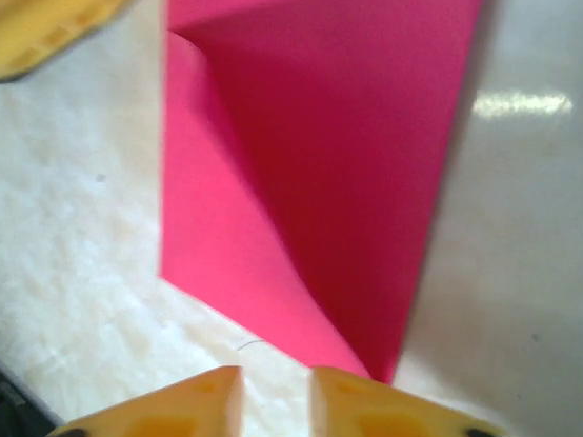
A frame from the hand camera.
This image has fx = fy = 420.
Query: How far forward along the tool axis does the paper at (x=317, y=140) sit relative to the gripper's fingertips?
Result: Close to 3.2 centimeters.
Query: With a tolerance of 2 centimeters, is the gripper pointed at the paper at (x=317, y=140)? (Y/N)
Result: N.
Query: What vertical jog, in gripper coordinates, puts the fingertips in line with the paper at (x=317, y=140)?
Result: Shift 4.8 centimeters up.
